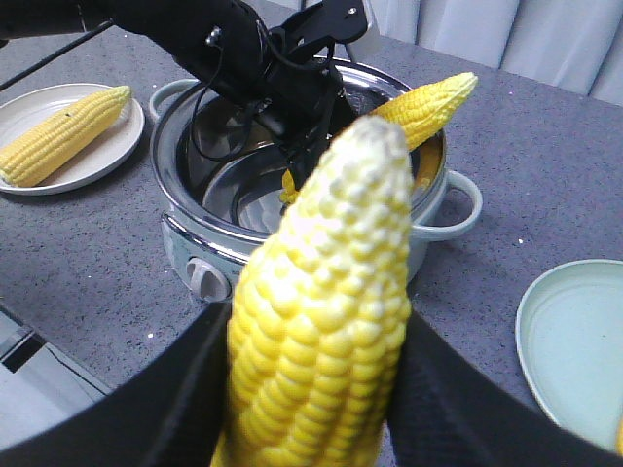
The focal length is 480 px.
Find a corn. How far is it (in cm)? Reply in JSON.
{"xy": [49, 145], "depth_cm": 52.6}
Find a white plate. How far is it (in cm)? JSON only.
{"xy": [26, 111], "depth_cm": 62.0}
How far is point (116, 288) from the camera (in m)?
0.456
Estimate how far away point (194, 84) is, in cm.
44.2
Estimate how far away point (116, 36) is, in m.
0.771
